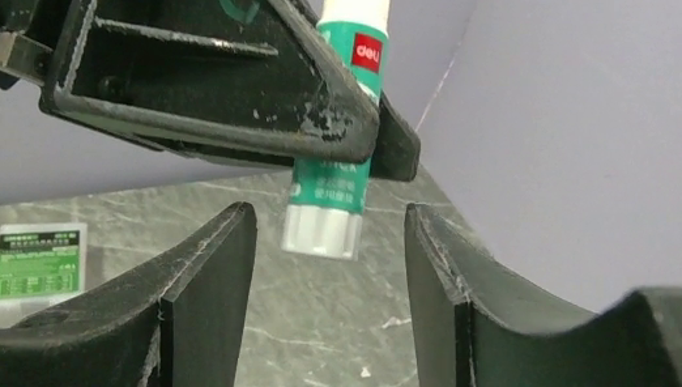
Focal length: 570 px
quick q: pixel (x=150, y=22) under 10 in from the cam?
Yes.

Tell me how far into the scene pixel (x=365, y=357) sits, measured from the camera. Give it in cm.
65.2 cm.

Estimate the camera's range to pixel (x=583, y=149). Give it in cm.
68.5 cm.

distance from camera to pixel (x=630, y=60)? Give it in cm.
61.4 cm.

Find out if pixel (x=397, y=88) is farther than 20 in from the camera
Yes.

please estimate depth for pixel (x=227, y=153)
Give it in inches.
6.6 in.

